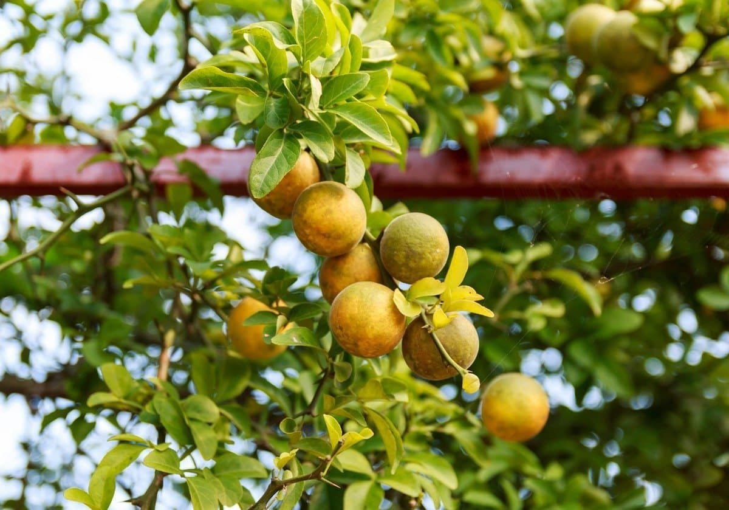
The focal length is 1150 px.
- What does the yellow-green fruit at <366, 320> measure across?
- 40 millimetres
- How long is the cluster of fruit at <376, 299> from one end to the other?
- 193 millimetres
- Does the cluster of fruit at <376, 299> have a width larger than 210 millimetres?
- nope
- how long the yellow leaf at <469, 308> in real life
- 26 millimetres
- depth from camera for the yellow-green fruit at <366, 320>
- 589 millimetres
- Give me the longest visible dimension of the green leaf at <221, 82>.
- 43 millimetres
